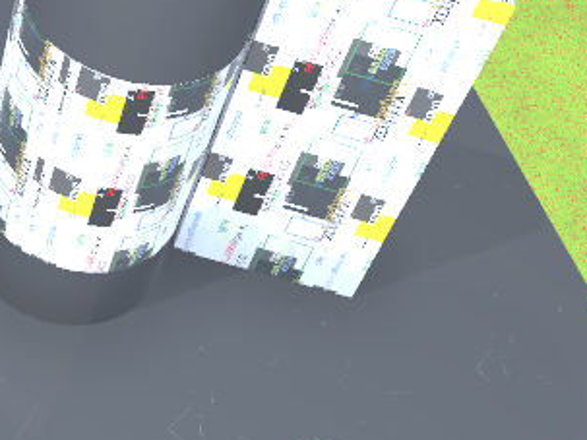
Of the spot at x=411, y=247 and the spot at x=88, y=97, the camera is closer to the spot at x=88, y=97.
The box at pixel x=345, y=88 has a depth from the camera of 624 millimeters.
The spot at x=76, y=270 sits 638 millimeters from the camera.
The 3D distance between the spot at x=88, y=97 and the box at pixel x=345, y=88 comes to 114 millimeters.
Looking through the camera, the spot at x=293, y=6 is about 595 millimeters away.
The spot at x=121, y=303 appears at a camera distance of 671 millimeters.
The spot at x=109, y=188 appears at a camera distance of 598 millimeters.
The spot at x=132, y=278 appears at a camera distance of 658 millimeters.
